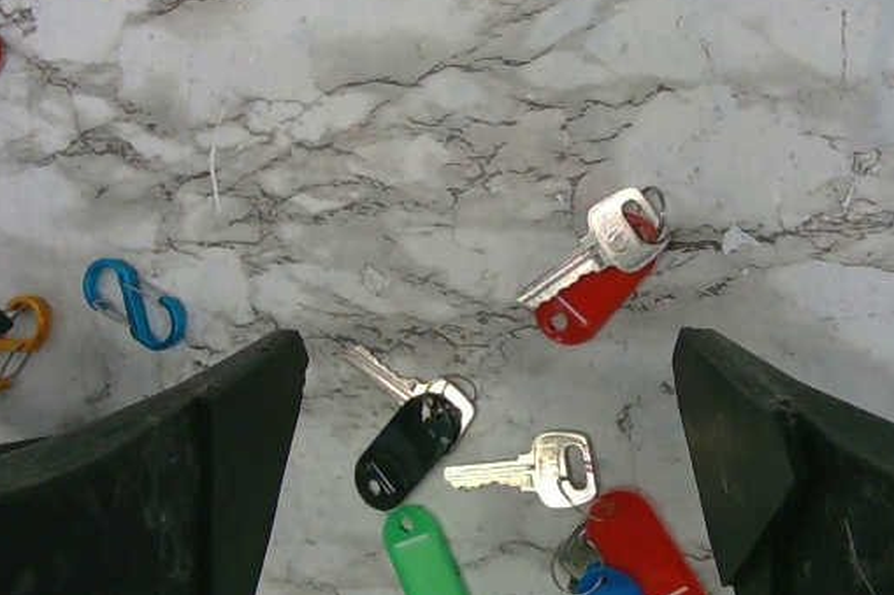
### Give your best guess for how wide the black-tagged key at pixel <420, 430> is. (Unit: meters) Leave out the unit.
0.022

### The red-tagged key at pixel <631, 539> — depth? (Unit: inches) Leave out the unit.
8.5

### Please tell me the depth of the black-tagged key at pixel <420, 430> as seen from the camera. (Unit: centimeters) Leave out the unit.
23.5

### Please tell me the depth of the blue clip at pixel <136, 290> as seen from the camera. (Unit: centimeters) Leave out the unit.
27.1

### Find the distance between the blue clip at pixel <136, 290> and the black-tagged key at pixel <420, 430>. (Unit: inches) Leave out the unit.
5.2

